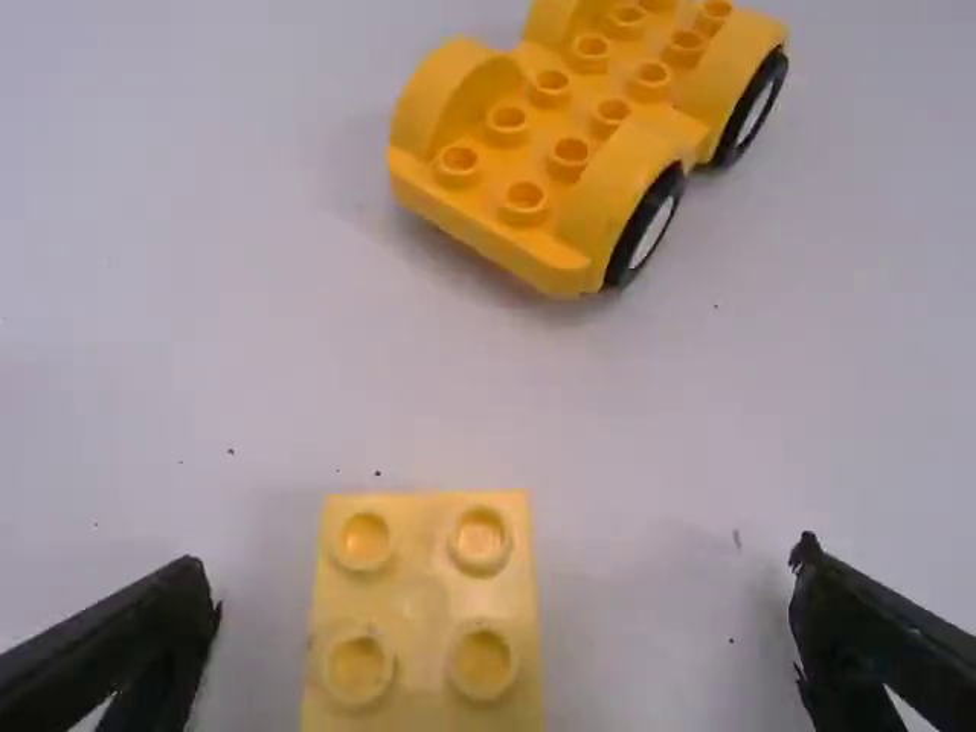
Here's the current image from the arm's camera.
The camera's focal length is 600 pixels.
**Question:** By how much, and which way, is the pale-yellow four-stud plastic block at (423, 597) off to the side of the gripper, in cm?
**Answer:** Left 1.1 centimeters

